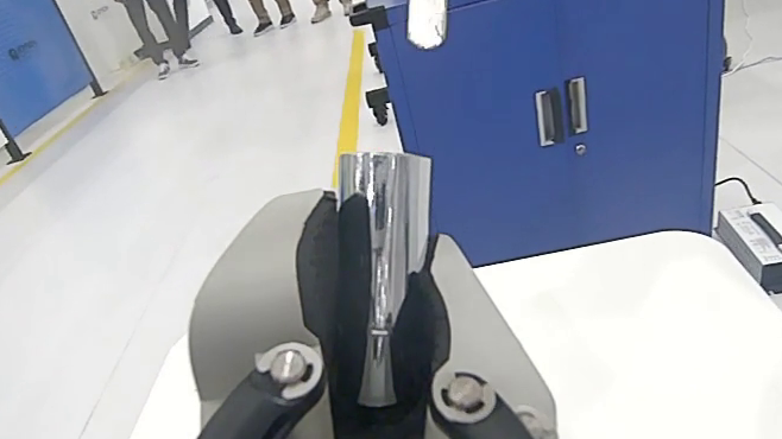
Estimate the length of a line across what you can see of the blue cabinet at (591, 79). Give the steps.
Actual size ≈ 61.7 cm
Edge pixels: (392, 110), (723, 60)
Apparent size = sqrt((723 - 392)^2 + (110 - 60)^2) = 335 px
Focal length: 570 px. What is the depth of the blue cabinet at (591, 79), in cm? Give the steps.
Depth = focal length * actual size / apparent size = 570 * 61.7 / 335 = 105.0 cm
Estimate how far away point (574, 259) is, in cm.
59.7
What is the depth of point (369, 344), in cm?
11.1
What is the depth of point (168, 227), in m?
2.351
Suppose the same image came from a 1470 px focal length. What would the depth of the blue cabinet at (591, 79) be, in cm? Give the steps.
Depth = focal length * actual size / apparent size = 1470 * 61.7 / 335 = 270.7 cm
